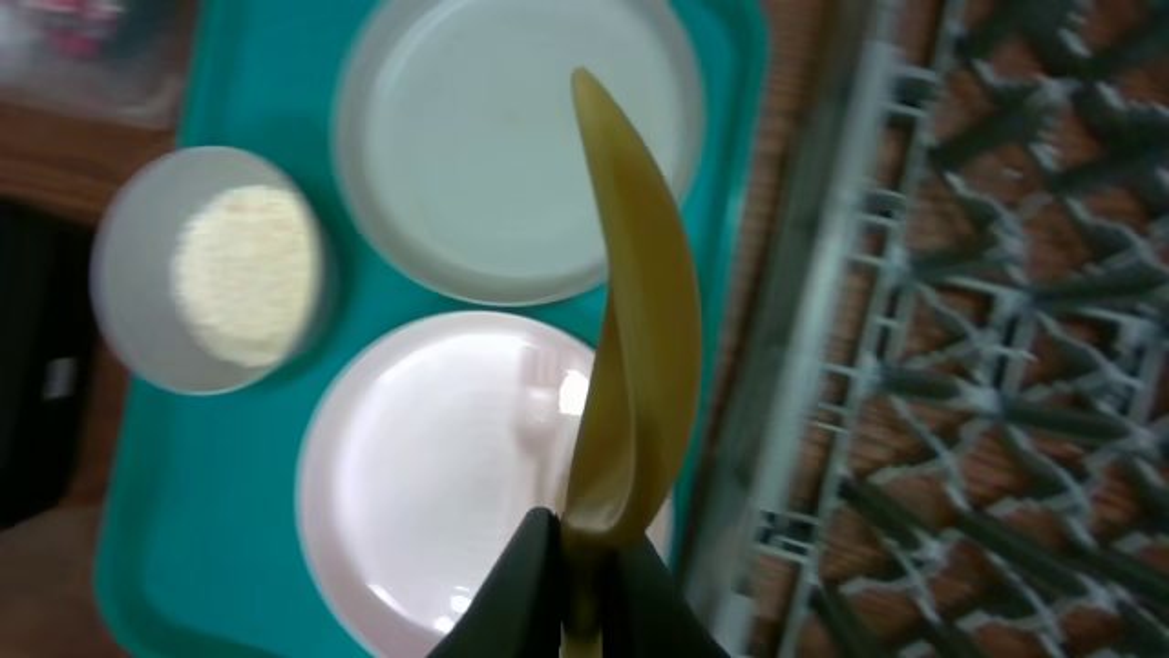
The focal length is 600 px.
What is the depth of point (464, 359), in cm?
30.4
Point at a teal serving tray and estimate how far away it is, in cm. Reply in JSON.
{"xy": [205, 585], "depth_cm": 33.0}
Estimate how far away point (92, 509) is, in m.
0.34
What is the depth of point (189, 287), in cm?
32.4
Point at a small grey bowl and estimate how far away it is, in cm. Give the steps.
Location: (179, 181)
Edges: (153, 164), (260, 378)
Apparent size = √((260 − 153)² + (378 − 164)²) = 239 px
Real size ≈ 11.7 cm
Depth = focal length × real size / apparent size = 600 × 11.7 / 239 = 29.4 cm
